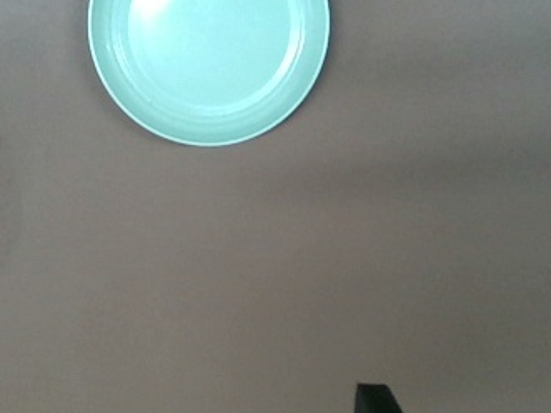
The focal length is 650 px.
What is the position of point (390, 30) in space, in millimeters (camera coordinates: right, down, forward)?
(97, -151, 559)

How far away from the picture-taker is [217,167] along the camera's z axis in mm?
580

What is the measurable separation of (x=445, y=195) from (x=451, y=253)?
0.058m

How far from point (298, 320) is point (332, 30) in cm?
27.2

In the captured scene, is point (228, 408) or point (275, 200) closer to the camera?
point (275, 200)

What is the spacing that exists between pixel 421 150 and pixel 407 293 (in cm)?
13.9

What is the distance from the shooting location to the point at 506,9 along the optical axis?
562 millimetres

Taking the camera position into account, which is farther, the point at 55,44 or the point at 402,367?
the point at 402,367

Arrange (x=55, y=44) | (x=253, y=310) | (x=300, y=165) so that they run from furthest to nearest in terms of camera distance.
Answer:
(x=253, y=310) > (x=300, y=165) > (x=55, y=44)

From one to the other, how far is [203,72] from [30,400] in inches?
14.68

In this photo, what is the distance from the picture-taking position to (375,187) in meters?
0.598

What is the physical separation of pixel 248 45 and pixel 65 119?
174 mm

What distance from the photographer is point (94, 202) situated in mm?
581

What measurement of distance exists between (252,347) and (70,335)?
0.177 metres

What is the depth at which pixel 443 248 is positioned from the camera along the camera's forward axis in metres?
0.622

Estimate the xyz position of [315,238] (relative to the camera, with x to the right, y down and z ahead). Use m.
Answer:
(0.036, 0.030, 0.608)

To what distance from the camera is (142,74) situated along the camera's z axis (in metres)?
0.542

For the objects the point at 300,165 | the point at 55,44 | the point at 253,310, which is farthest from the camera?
the point at 253,310

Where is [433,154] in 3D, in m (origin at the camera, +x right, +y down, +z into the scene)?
(0.140, -0.048, 0.594)

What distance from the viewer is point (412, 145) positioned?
0.590 m

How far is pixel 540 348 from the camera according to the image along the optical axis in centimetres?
66.0

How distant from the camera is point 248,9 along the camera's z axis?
53.7 centimetres

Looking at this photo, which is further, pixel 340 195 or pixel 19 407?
pixel 19 407
